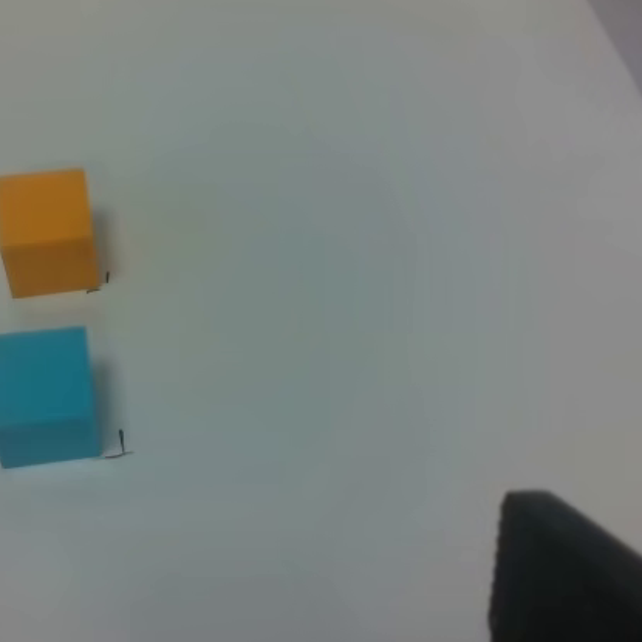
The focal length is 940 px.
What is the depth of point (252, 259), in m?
0.447
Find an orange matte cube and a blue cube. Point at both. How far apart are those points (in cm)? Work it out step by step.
Orange matte cube: pixel (44, 208), depth ≈ 41.1 cm
Blue cube: pixel (40, 384), depth ≈ 36.3 cm
Offset in the image plane ≈ 7.3 cm
Depth offset = 41.1 - 36.3 = 4.8 cm
Distance = √(offset in the image plane² + depth offset²) = √(7.3² + 4.8²) = 8.7 cm
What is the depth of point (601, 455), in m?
0.389
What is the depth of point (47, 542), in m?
0.367
